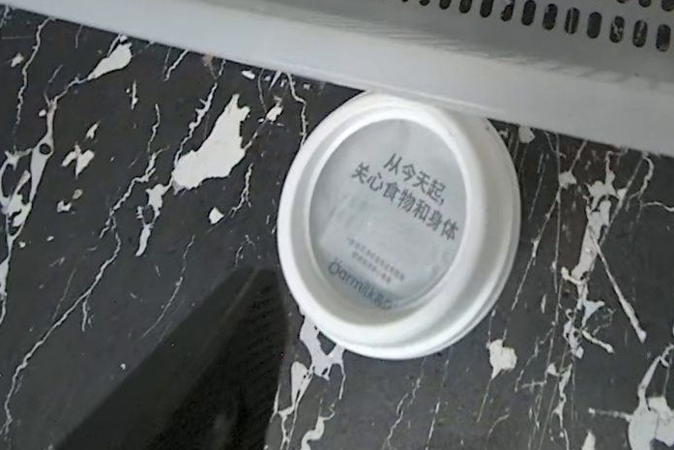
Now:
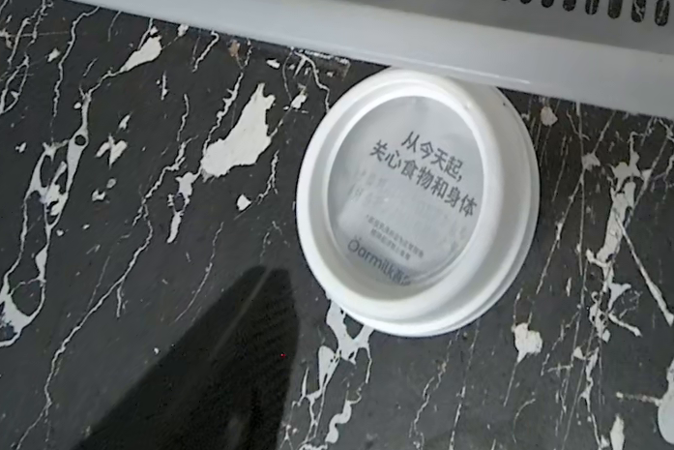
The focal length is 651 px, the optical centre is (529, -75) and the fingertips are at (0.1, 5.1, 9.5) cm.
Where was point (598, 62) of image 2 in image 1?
[579, 95]
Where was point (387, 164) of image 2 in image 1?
[368, 186]
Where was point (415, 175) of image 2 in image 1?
[396, 198]
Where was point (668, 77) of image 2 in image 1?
[649, 112]
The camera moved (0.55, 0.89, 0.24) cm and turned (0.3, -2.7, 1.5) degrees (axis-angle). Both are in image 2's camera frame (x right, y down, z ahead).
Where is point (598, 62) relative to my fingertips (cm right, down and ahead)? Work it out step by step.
In image 1: (579, 95)
Lens distortion: small
Corrected for the turn = (579, 95) rotated by (-0.3, 2.7, -1.5) degrees = (615, 98)
Disparity in y = 98 - 62 = 36 px
Pixels from centre = 98 - (-75) = 173 px
Depth = (focal length · move down - pixels from centre · move ahead) / disparity = (651 · 0.89 - 173 · 0.24) / 36 = (579.39 - 41.52) / 36 = 537.87 / 36 = 14.9 cm
Right of the camera ≈ 1.6 cm
Down from the camera ≈ 2.9 cm
Offset = (right, down, depth) - fingertips = (1.6, 2.9, 14.9) - (0.1, 5.1, 9.5) = (1.5, -2.2, 5.4) cm
If I closed now, would that point be between the fingertips? no
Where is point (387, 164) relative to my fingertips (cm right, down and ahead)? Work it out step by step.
In image 1: (368, 186)
Lens distortion: small
Corrected for the turn = (368, 186) rotated by (-0.3, 2.7, -1.5) degrees = (407, 191)
Disparity in y = 191 - 164 = 27 px
Pixels from centre = 191 - (-75) = 266 px
Depth = (focal length · move down - pixels from centre · move ahead) / disparity = (651 · 0.89 - 266 · 0.24) / 27 = (579.39 - 63.84) / 27 = 515.55 / 27 = 19.1 cm
Right of the camera ≈ -4.2 cm
Down from the camera ≈ 6.5 cm
Offset = (right, down, depth) - fingertips = (-4.2, 6.5, 19.1) - (0.1, 5.1, 9.5) = (-4.3, 1.4, 9.6) cm
If I closed now, would that point be between the fingertips? no
